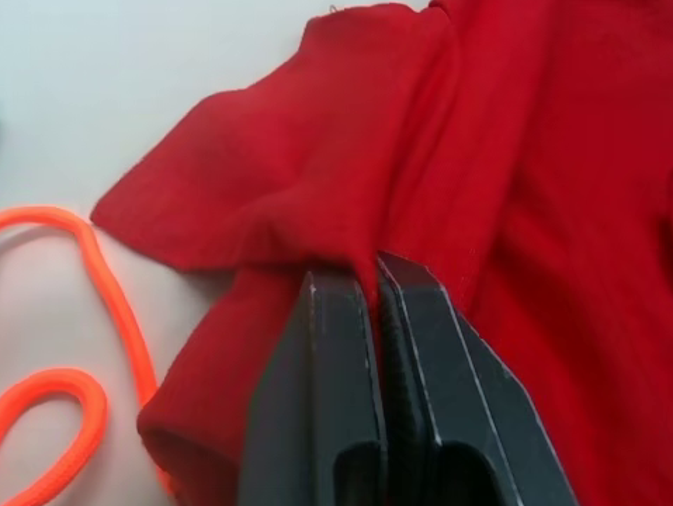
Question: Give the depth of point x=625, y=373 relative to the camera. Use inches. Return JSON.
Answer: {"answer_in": 4.9}

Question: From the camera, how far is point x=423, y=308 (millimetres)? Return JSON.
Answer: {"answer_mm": 73}

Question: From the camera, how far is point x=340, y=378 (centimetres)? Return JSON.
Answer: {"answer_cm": 6.3}

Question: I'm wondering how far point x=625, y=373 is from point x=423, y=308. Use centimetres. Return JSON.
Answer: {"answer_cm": 7.6}

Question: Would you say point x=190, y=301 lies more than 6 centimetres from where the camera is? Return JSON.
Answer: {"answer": true}

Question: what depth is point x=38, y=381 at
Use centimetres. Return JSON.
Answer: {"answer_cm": 11.8}

